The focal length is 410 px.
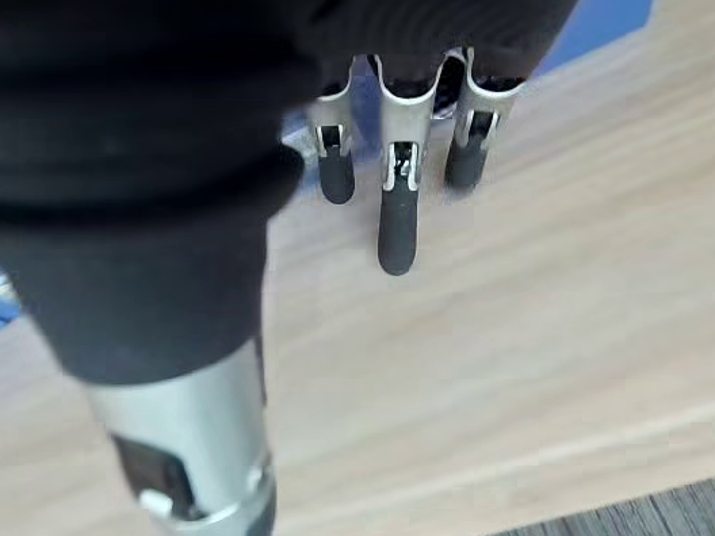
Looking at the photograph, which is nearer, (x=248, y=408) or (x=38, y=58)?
(x=38, y=58)

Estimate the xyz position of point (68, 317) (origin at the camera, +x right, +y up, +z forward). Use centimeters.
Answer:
(-3.1, -0.5, 4.4)

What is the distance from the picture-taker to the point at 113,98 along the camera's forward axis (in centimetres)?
3.7

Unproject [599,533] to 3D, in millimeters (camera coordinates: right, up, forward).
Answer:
(56, -62, 93)

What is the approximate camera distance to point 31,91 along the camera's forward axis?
0.034 meters

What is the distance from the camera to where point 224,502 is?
0.190ft

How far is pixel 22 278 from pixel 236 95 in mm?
29

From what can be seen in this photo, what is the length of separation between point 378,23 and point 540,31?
25mm

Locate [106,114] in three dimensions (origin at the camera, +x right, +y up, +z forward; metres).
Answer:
(-0.022, 0.014, 0.037)

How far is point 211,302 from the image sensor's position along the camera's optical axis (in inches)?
1.89

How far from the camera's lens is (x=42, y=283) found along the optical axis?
0.137 feet

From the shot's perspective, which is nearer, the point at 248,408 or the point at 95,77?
the point at 95,77

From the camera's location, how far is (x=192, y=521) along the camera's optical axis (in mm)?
57

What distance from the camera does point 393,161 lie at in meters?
0.119

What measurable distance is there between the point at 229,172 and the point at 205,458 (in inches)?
1.50

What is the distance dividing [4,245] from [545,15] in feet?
0.232

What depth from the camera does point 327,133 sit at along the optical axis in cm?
13.1

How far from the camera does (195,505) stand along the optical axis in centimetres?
5.6
